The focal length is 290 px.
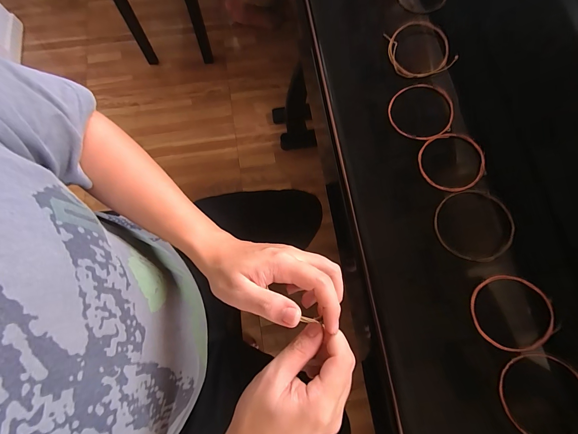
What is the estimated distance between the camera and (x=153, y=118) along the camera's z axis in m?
1.241

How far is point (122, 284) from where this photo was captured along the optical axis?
0.247m

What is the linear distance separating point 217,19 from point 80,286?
1495mm

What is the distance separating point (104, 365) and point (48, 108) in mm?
220

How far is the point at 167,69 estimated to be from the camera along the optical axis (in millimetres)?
1302

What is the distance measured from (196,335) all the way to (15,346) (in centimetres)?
23.3

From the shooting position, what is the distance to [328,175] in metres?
1.266

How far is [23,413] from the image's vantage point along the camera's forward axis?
160mm

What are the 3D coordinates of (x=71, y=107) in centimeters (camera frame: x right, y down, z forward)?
(-21.0, -10.6, 28.1)

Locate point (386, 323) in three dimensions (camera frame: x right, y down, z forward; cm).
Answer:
(46.5, 50.8, 139.4)

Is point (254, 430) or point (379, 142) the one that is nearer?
point (254, 430)

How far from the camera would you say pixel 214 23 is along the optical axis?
4.437 feet

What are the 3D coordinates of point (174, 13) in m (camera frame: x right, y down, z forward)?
(-0.556, -0.992, 1.418)

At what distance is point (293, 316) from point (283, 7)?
148.7cm

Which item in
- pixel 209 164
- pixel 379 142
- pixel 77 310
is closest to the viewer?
pixel 77 310

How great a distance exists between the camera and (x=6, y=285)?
0.157 metres

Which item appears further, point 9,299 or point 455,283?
point 455,283

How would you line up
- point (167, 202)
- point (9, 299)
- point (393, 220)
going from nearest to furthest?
point (9, 299)
point (167, 202)
point (393, 220)

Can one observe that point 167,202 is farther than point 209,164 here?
No

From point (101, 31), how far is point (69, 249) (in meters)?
1.687

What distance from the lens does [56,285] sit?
18.2cm

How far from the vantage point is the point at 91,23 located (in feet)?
4.668

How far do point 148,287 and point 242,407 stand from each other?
0.465 feet
